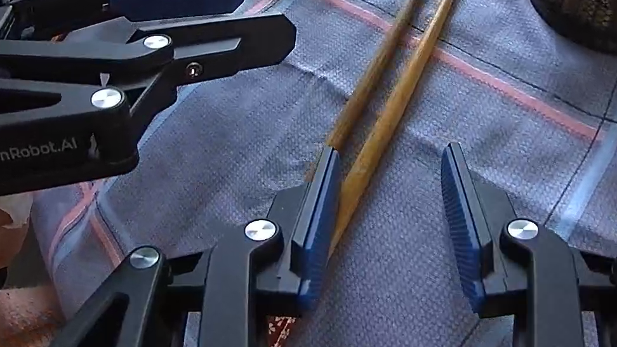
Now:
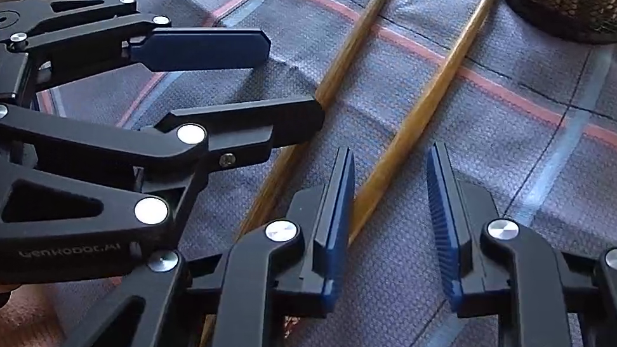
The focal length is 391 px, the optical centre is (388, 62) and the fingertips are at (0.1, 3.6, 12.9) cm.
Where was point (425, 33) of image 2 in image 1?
[457, 43]
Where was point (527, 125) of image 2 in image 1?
[563, 138]
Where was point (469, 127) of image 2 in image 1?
[504, 141]
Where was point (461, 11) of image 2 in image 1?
[492, 21]
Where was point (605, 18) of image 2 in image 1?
out of view
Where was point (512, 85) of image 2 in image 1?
[547, 98]
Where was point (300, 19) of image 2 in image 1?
[327, 27]
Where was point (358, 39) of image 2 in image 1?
[389, 49]
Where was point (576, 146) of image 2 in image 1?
[611, 160]
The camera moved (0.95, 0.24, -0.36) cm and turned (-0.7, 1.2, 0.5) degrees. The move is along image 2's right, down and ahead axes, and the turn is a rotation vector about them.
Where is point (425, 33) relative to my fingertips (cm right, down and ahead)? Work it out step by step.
Same point in image 1: (457, 43)
Lens distortion: small
Corrected for the turn = (457, 43) rotated by (0.7, -1.2, -0.5) degrees = (448, 38)
Disparity in x = 448 - 425 = 23 px
Pixels from centre = 448 - 388 = 60 px
Depth = (focal length * move right - pixels from centre * move ahead) / disparity = (391 * 0.95 - 60 * (-0.36)) / 23 = (371.45 - (-21.6)) / 23 = 393.05 / 23 = 17.1 cm
Right of the camera = (x - centre x) * depth / focal length = (425 - 388) * 17.1 / 391 = 1.6 cm
Down from the camera = (y - centre y) * depth / focal length = (33 - 62) * 17.1 / 391 = -1.3 cm
From the fingertips = (right, down, depth) - fingertips = (1.6, -1.3, 17.1) - (0.1, 3.6, 12.9) = (1.5, -4.9, 4.2) cm
Between the fingers? no
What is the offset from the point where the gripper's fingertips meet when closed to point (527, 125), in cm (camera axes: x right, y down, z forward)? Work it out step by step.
Same point in image 1: (563, 138)
Lens distortion: too large to triangulate
Depth by eye ~ 13.0 cm
Right of the camera ~ 4.9 cm
Down from the camera ~ 2.2 cm
From the fingertips = (right, down, depth) - fingertips = (4.9, 2.2, 13.0) - (0.1, 3.6, 12.9) = (4.8, -1.4, 0.1) cm
Between the fingers? maybe
